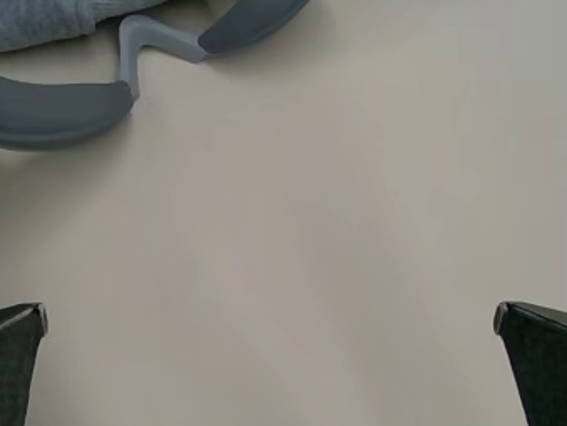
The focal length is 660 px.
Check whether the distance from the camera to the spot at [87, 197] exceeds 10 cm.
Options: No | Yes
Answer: Yes
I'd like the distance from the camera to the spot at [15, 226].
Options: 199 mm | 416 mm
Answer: 199 mm
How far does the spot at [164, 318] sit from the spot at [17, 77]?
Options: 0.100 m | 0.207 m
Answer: 0.100 m
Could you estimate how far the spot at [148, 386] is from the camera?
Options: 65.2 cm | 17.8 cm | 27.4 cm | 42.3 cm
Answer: 17.8 cm
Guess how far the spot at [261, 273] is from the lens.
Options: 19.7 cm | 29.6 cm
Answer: 19.7 cm
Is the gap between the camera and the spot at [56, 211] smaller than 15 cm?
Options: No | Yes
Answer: No
